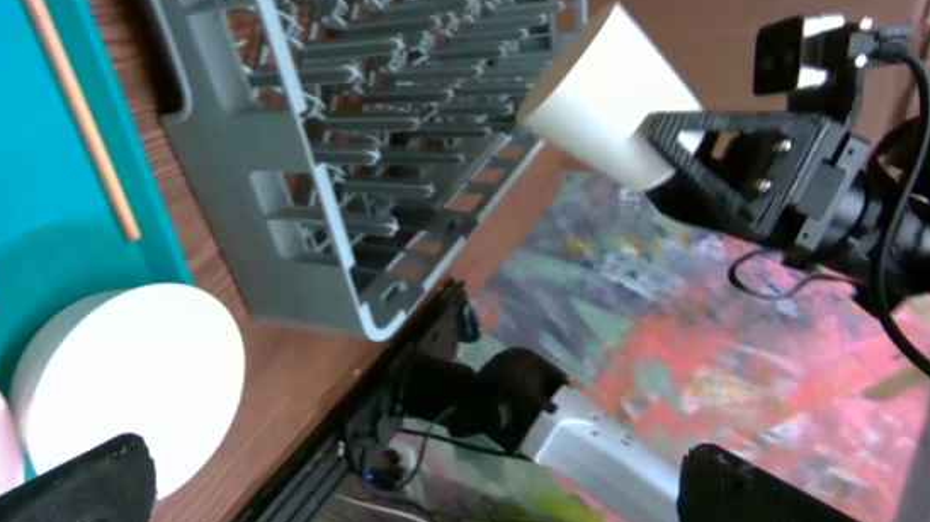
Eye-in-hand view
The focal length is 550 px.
Q1. For the grey rack at (327, 223), the stationary target, which direction must the teal tray at (60, 257) be moved horizontally in the image?
[A] left
[B] right
A1. [B] right

Q2. Advancing 27 cm: do the gripper fingertips pass the grey rack at (327, 223)?
[A] No
[B] Yes
A2. [B] Yes

